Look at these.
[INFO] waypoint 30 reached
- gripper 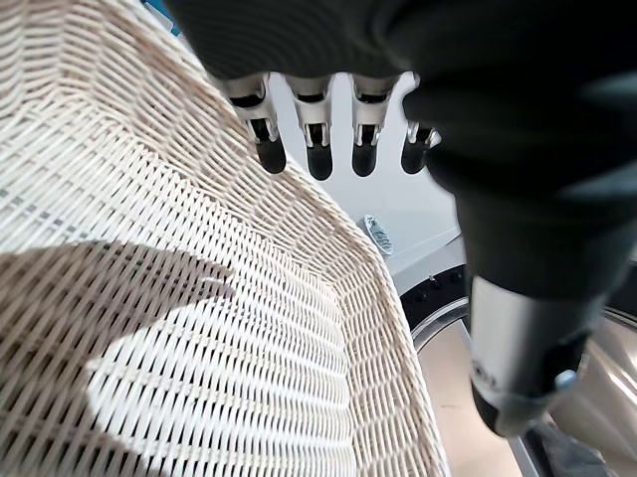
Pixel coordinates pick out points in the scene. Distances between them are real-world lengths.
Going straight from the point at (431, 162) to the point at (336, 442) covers 234 mm.
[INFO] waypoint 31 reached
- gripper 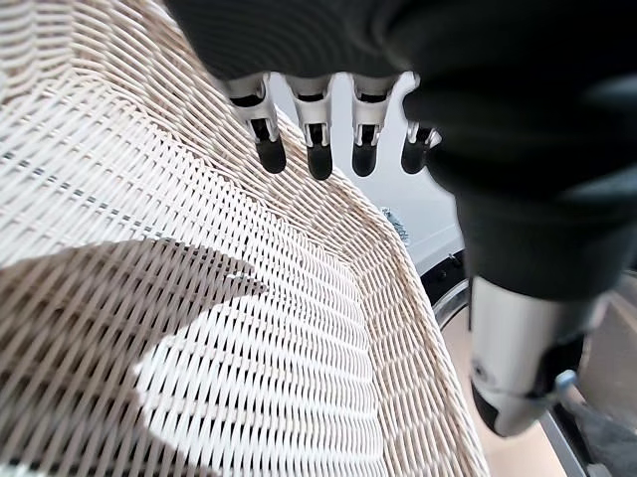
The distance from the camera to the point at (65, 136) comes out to 163 mm.
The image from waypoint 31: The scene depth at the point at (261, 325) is 203 mm.
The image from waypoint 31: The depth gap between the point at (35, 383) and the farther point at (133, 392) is 22 mm.
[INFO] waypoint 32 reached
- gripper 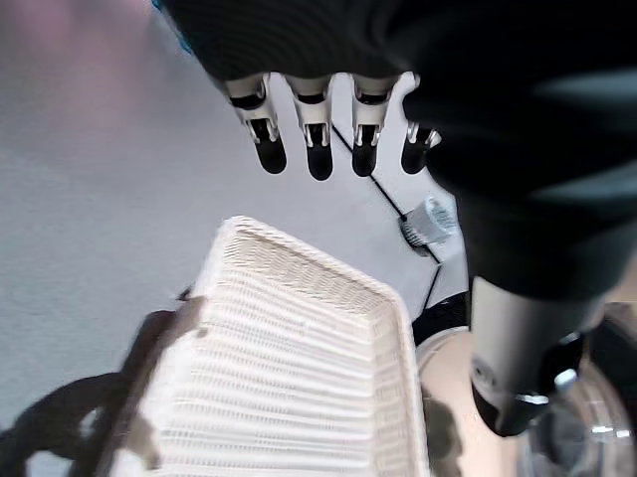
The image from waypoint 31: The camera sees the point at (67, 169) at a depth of 155 mm.
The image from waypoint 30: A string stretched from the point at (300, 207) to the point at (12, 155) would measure 188 mm.
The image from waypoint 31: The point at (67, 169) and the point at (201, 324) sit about 103 mm from each other.
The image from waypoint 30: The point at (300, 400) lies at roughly 226 mm from the camera.
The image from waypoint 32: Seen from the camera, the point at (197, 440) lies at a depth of 298 mm.
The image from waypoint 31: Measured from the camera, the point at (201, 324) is 171 mm away.
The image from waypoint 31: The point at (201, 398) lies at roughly 150 mm from the camera.
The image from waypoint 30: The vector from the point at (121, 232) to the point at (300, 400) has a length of 161 mm.
